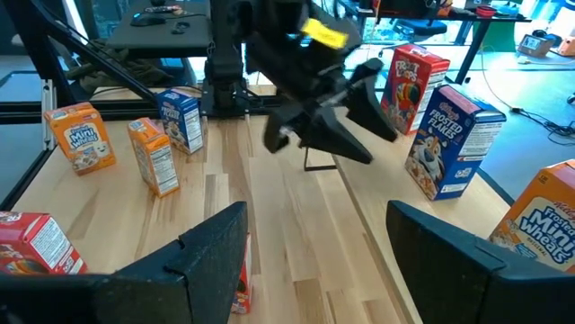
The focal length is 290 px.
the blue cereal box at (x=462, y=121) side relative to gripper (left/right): Right
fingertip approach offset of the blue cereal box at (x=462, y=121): 8.1 in
